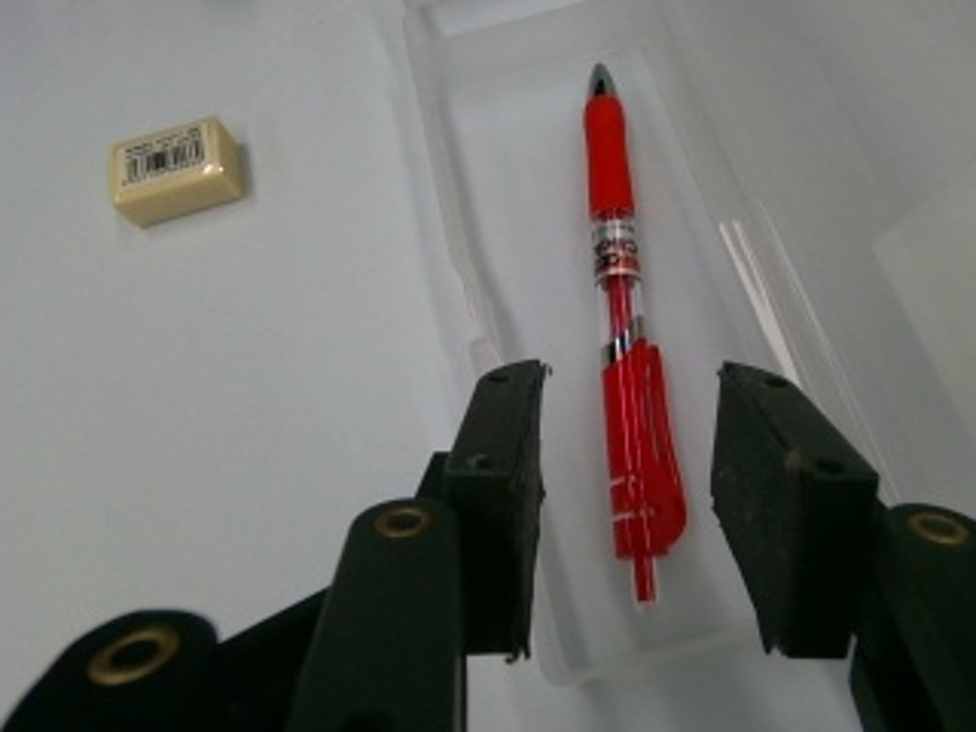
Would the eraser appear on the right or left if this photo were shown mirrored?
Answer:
right
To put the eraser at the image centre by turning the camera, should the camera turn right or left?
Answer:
left
